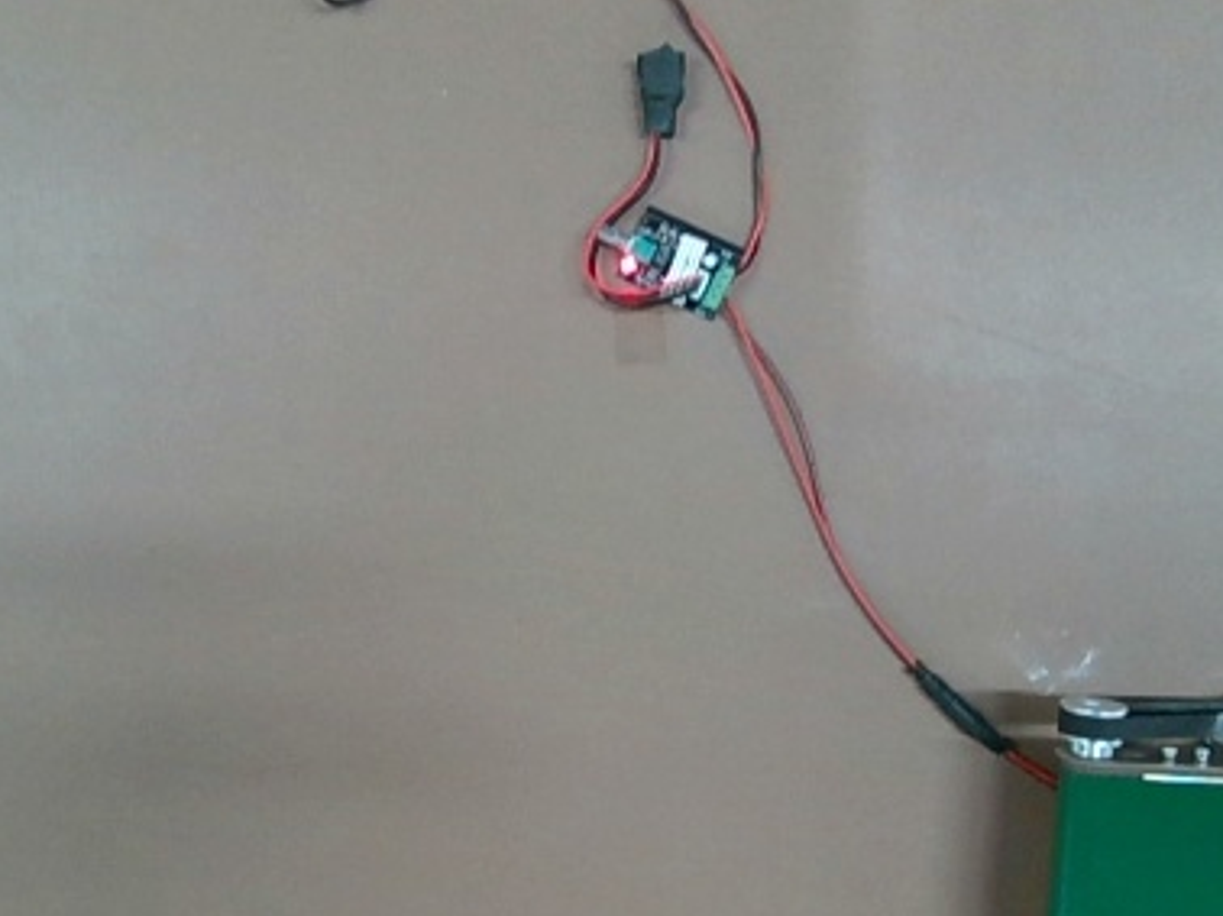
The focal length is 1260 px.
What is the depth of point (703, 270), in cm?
56.5
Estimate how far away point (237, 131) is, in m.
0.574
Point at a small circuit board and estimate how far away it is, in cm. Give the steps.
Position in the image: (671, 257)
Endpoints: (624, 237), (730, 286)
Apparent span = sqrt((730 - 624)**2 + (286 - 237)**2) = 117 px
Physical span ~ 5.3 cm
Distance from the camera = focal length * physical span / apparent span = 1260 * 5.3 / 117 = 57.1 cm
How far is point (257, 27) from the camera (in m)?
0.568
